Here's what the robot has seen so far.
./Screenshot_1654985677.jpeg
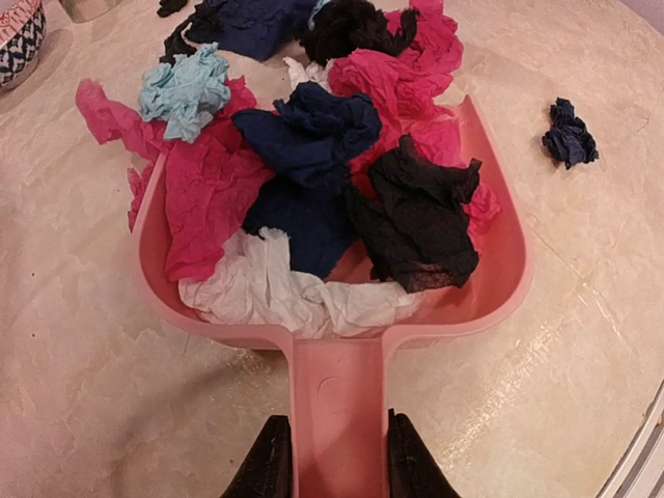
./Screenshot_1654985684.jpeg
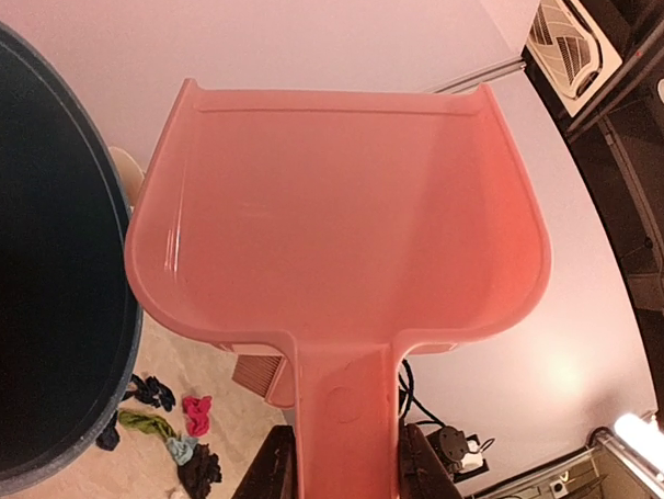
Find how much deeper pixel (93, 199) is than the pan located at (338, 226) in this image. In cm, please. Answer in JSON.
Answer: {"value_cm": 8.0}
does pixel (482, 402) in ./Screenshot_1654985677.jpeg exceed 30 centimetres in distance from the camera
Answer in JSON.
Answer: {"value": false}
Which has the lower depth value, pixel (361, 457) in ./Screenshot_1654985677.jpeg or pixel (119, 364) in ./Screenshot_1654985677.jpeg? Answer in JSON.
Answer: {"value": "pixel (361, 457) in ./Screenshot_1654985677.jpeg"}
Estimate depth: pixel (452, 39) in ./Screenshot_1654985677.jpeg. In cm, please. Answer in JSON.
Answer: {"value_cm": 21.1}
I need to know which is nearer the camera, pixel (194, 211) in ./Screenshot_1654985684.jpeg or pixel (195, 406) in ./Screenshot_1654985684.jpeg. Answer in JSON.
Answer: {"value": "pixel (194, 211) in ./Screenshot_1654985684.jpeg"}
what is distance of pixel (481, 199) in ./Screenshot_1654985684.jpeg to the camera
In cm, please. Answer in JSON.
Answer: {"value_cm": 14.7}
